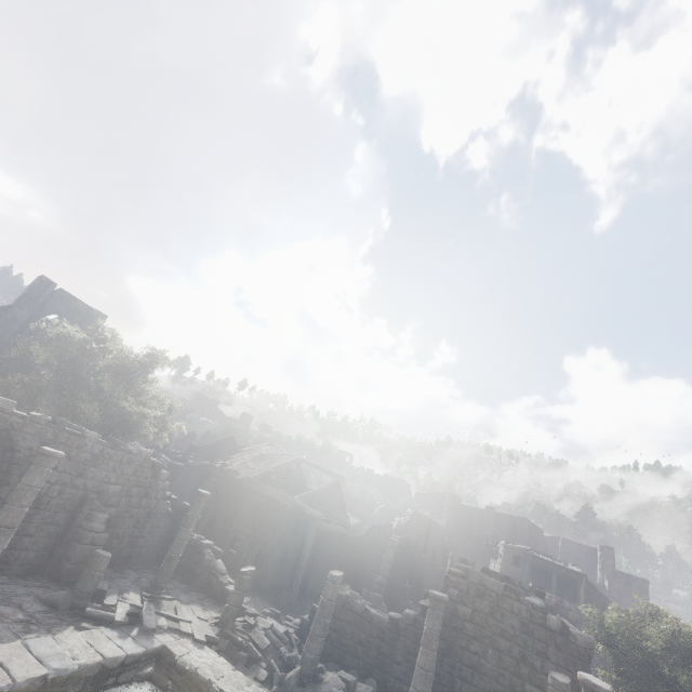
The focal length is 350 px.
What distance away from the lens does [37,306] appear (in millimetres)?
29516

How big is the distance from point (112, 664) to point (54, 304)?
32101 mm

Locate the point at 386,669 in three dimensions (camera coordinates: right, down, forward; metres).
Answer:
(1.47, 11.76, 12.56)

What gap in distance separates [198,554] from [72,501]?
6.42 m

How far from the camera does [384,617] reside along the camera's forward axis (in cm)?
1327

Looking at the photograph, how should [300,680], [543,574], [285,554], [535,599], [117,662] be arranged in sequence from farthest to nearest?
[543,574], [285,554], [535,599], [300,680], [117,662]

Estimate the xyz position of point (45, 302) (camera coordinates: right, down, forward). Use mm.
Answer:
(-26192, -3823, 30203)

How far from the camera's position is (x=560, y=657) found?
1150cm

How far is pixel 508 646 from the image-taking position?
12.0 meters

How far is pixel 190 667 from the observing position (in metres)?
9.42

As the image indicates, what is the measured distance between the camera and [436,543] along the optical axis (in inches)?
1811

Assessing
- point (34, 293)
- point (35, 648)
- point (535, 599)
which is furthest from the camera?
point (34, 293)

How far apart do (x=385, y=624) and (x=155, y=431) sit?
18230mm

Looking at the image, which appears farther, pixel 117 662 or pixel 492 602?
pixel 492 602

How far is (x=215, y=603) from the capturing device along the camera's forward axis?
15.1 meters

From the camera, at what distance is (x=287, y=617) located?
48.0 ft

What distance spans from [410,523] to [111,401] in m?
31.1

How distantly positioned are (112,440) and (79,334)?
13605 mm

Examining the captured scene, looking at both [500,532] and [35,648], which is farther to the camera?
[500,532]

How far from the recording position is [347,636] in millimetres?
13336

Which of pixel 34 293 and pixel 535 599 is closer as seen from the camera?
pixel 535 599

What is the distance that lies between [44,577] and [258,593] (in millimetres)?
12903

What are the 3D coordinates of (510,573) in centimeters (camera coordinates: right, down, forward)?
(1605, 2216, 3369)
